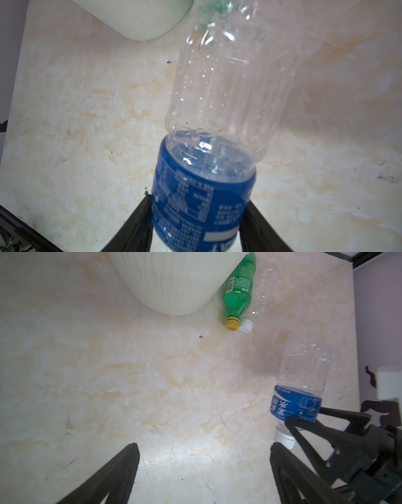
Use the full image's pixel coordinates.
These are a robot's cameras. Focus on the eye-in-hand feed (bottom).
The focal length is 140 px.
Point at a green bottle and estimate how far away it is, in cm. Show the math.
Pixel: (237, 295)
Edges: (225, 288), (252, 292)
Apparent size = sqrt((252 - 225)^2 + (292 - 288)^2) = 27 px
True size: about 5.8 cm
Distance from the camera = focal length * true size / apparent size = 140 * 5.8 / 27 = 30.1 cm
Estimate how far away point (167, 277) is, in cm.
18.0
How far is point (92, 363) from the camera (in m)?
0.261
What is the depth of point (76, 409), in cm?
25.2
